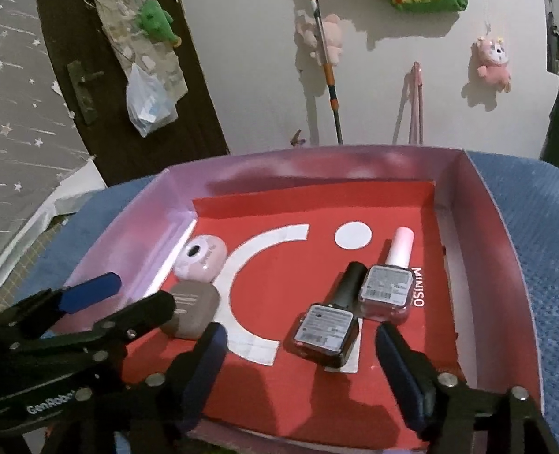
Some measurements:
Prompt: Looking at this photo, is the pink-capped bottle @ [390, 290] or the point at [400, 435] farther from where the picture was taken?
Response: the pink-capped bottle @ [390, 290]

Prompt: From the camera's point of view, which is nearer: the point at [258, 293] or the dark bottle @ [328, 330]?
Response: the dark bottle @ [328, 330]

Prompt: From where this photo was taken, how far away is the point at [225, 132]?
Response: 152.7 cm

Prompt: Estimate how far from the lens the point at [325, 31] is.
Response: 90.0 cm

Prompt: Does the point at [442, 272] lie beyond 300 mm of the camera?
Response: no

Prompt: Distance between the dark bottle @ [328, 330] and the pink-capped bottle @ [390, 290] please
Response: 4.7 cm

